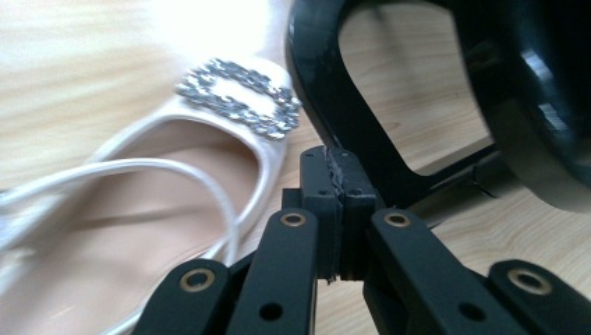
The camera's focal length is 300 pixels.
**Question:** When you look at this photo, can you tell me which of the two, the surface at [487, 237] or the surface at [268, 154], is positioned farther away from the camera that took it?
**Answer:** the surface at [487, 237]

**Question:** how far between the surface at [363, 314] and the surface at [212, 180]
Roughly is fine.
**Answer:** 4in

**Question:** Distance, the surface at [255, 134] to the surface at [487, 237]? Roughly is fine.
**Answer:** 6in

